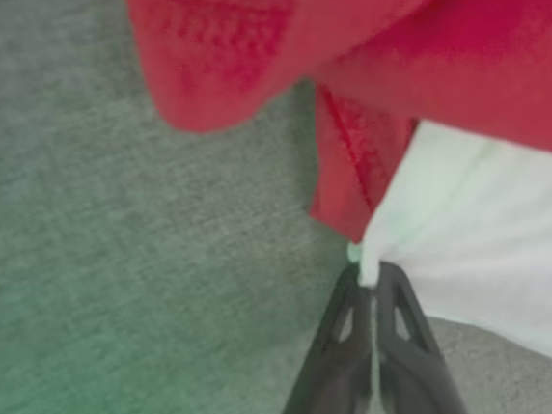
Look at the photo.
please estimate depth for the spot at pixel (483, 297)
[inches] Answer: The camera is 3.6 inches from the spot at pixel (483, 297).
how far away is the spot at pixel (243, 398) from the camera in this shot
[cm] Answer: The depth is 9.6 centimetres.
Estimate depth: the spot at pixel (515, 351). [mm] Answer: It's about 109 millimetres away.
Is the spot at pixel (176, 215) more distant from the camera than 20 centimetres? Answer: nope
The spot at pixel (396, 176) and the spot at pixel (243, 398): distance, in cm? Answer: ~5.3 centimetres
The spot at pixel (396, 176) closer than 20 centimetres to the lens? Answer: yep
